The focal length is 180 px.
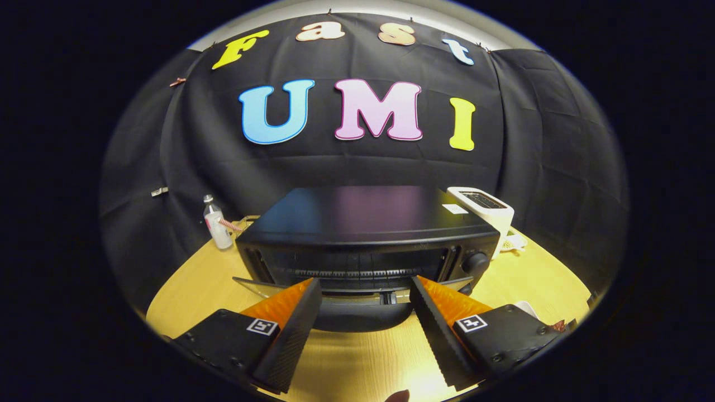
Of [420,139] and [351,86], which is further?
[420,139]

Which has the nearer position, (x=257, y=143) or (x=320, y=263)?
(x=320, y=263)

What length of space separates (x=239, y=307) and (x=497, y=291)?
1.726ft

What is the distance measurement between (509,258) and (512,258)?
0.035ft

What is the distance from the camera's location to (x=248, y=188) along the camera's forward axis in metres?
0.694

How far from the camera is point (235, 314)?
0.064 m

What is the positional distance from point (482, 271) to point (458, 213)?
4.03 inches

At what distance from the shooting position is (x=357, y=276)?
31.2 cm

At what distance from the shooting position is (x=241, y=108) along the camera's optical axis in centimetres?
54.7

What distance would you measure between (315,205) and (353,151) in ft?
1.629

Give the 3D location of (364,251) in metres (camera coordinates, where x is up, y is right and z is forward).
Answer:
(-0.050, 0.002, 0.180)

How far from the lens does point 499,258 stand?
36.3 centimetres

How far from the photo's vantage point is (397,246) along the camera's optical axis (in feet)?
0.589

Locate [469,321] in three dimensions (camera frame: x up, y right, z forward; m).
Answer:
(-0.065, 0.053, 0.062)

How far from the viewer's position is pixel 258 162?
0.667 m

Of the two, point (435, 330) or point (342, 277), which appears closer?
point (435, 330)

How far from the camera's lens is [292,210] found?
0.261 m

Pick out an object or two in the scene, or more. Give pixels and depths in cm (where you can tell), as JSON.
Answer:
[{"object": "black toaster oven", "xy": [366, 237], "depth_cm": 18.9}, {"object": "wooden counter", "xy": [179, 290]}, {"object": "white toaster", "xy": [485, 207], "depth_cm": 35.3}, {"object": "small plastic bottle", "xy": [217, 228], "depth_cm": 41.1}]
